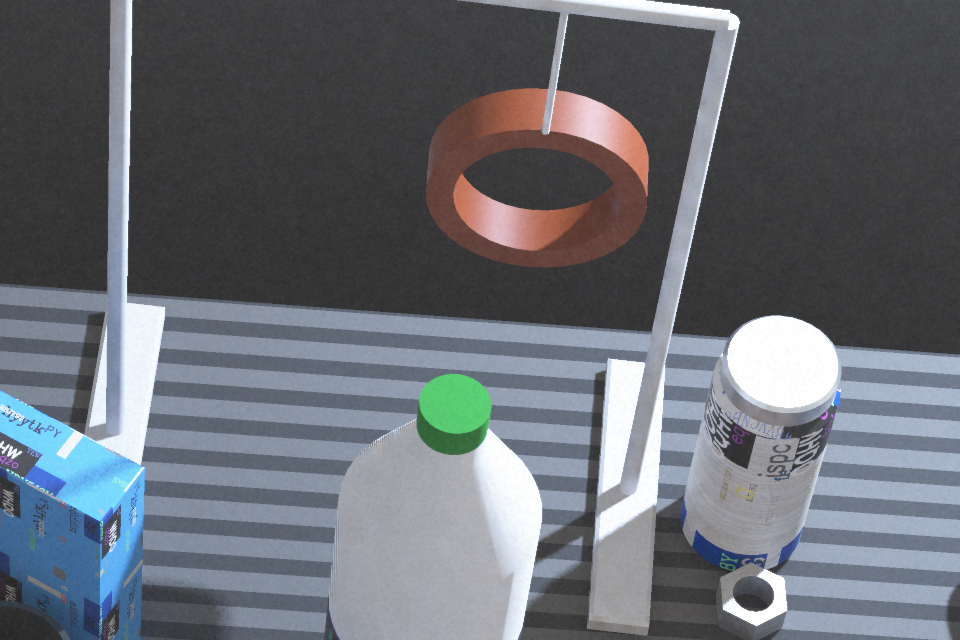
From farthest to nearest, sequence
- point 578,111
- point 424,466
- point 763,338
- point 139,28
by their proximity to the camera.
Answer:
point 139,28 → point 763,338 → point 578,111 → point 424,466

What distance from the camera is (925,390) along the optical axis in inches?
77.01

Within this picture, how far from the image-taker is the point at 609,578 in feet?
6.089

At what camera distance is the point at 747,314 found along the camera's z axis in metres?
2.338

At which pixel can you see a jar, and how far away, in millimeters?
[761,443], 1782 millimeters

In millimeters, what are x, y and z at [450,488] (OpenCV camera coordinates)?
(-12, 70, 1560)

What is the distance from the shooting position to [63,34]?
2.139 meters

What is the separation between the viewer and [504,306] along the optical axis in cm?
233.8

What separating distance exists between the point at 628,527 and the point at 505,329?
0.465 feet

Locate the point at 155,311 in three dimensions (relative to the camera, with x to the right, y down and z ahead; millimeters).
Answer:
(-167, -4, 1928)

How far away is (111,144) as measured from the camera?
1.694 metres

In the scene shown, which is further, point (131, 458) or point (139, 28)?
point (139, 28)

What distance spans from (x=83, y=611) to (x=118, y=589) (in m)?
0.019

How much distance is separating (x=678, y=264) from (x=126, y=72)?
273 millimetres

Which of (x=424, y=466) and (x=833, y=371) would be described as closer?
(x=424, y=466)

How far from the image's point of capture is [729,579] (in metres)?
1.856

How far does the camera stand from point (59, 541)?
5.566 feet

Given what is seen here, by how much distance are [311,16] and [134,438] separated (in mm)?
343
